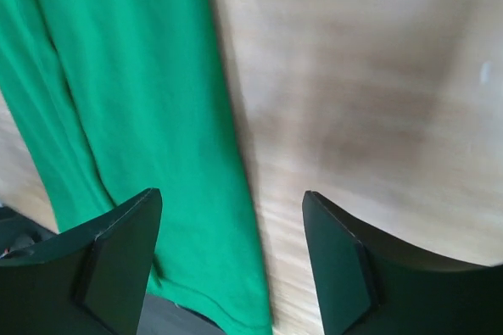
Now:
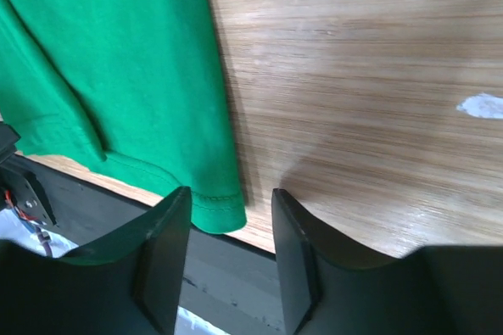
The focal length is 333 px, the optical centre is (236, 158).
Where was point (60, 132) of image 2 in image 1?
hidden
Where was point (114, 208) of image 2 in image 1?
hidden
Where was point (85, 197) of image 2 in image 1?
hidden
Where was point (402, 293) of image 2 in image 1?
on the gripper
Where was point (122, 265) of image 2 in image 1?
on the gripper
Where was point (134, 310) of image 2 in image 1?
on the gripper
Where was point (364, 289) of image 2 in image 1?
on the gripper
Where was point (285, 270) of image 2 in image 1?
on the gripper
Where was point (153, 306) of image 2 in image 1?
on the gripper
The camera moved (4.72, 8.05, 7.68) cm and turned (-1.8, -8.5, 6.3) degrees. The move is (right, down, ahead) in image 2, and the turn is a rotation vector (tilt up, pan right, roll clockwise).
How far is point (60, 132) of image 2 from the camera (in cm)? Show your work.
Match in image 1: hidden, so can't triangulate
Depth by eye ≈ 22.2 cm
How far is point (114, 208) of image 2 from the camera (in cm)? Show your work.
Match in image 1: hidden, so can't triangulate
Depth by eye ≈ 26.4 cm
